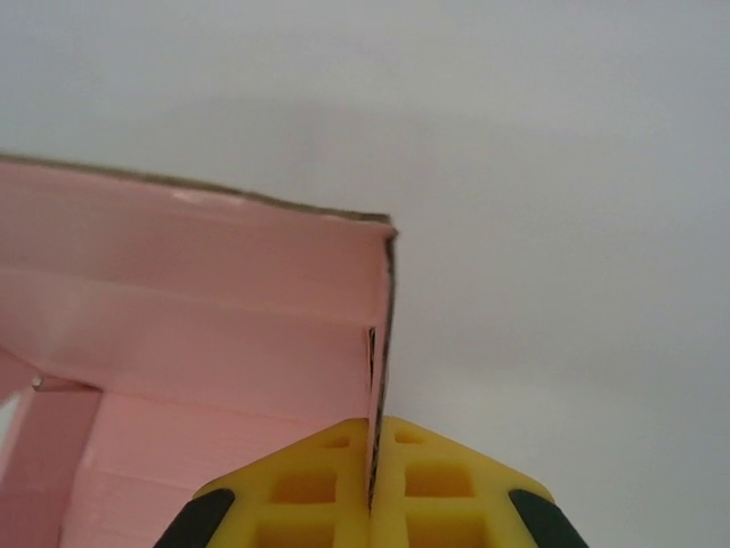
- Along the viewing direction, how far away is the surface at <250, 185>?
- Roughly 0.288 m
- Depth reading at the surface at <179, 39>?
- Roughly 0.354 m
- Quick one: depth of the surface at <532, 56>?
- Roughly 0.310 m
- How much farther than the surface at <706, 285> is the surface at <674, 67> from the camera?
- Roughly 0.061 m
- I'd like to know which is nearer the camera: the surface at <446, 338> or the surface at <687, 118>.
- The surface at <446, 338>
- If you measured straight from the surface at <674, 67> to the surface at <446, 338> with a ruler, what would you get?
- Roughly 0.243 m
